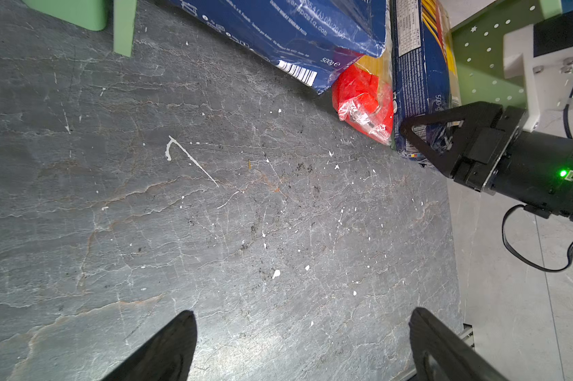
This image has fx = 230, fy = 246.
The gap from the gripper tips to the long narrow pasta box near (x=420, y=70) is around 11.0 inches.
